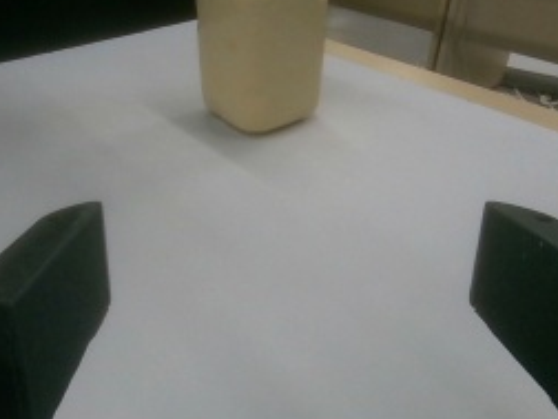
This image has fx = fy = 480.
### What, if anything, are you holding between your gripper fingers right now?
Nothing, the gripper is empty.

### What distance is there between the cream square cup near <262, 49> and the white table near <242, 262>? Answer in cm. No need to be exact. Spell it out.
sixteen centimetres

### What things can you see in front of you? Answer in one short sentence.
I can see a cream container with rounded corners, a white surface with a light wooden-looking edge, and my two dark gripper fingers.

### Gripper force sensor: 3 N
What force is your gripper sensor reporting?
3 N

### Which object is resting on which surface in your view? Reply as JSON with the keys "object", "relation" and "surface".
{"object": "cream container", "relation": "on", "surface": "white tabletop"}

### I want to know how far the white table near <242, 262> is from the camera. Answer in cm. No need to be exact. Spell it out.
twenty-eight centimetres

